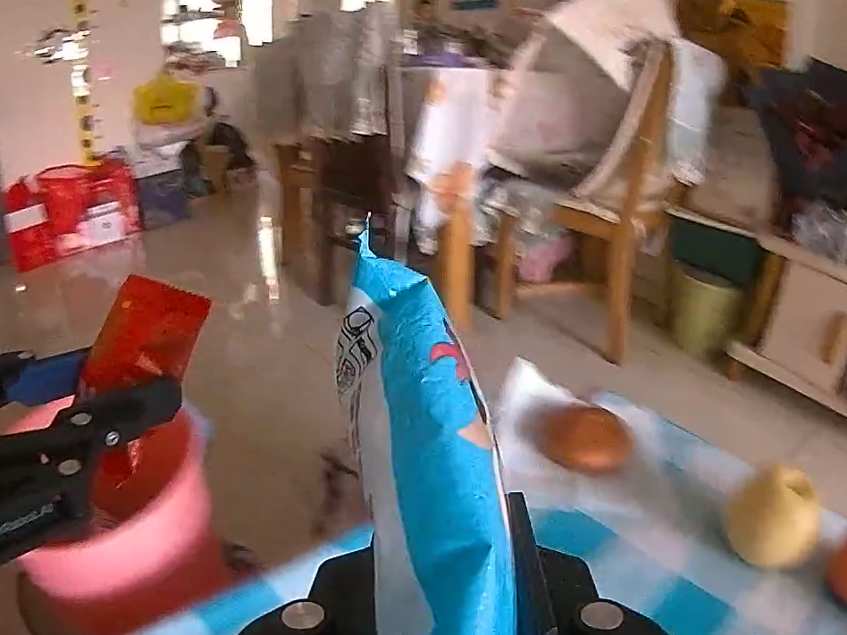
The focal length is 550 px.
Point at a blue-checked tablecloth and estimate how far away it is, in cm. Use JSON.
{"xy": [692, 594], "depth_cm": 34.6}
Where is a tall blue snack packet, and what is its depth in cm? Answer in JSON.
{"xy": [434, 488], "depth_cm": 8.1}
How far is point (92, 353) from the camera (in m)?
0.187
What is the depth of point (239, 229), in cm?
258.3
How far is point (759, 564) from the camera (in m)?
0.352
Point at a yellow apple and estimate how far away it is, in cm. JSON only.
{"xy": [773, 516], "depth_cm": 33.4}
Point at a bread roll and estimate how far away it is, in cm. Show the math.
Pixel: (586, 437)
Edges: (537, 426), (632, 450)
Size in the image = √((632 - 537)² + (450 - 426)²) = 98 px
Real size ≈ 8.7 cm
Distance = focal length · real size / size in the image = 550 · 8.7 / 98 = 48.8 cm
